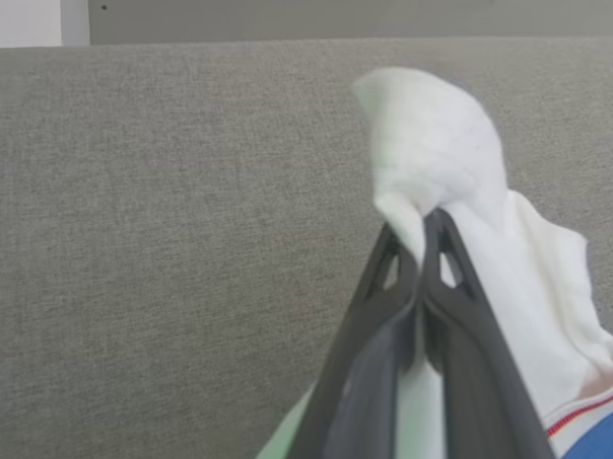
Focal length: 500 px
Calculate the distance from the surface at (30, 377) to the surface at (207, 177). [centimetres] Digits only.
9.3
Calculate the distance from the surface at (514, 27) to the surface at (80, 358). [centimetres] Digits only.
82.8
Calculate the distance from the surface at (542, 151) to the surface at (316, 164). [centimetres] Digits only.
12.8
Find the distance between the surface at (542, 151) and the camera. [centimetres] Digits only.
25.2
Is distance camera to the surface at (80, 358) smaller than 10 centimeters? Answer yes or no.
No.
